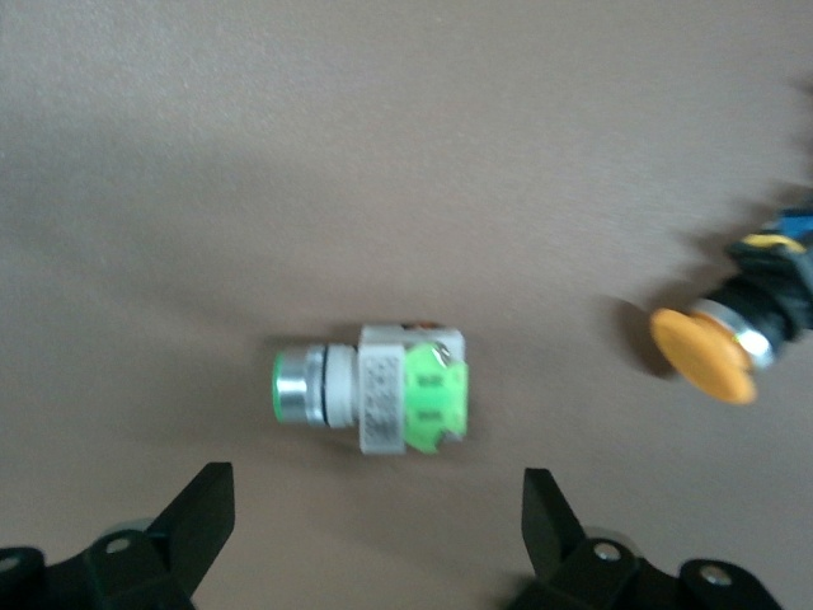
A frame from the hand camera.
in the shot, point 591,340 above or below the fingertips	above
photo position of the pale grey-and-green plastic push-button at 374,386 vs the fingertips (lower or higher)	higher
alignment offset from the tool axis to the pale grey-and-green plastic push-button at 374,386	left 0cm / up 4cm
